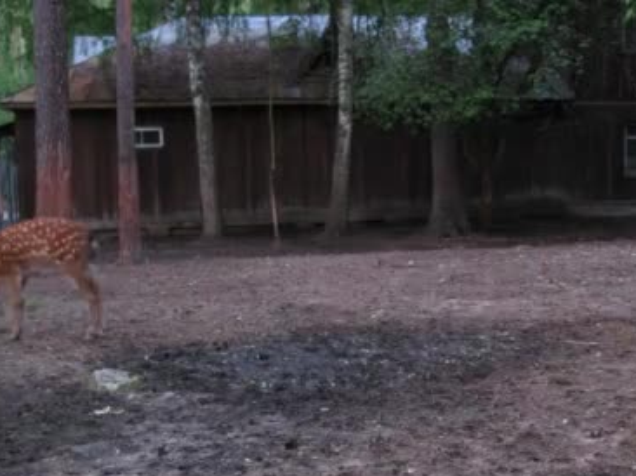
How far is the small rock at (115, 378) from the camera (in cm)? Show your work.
Edge pixels: (91, 376), (138, 381)
True size ~ 31.3 cm
Size in pixels = sqrt((138 - 91)**2 + (381 - 376)**2) = 47 px
Focal length ~ 1090 px
Distance = focal length * true size / size in pixels = 1090 * 31.3 / 47 = 725.9 cm
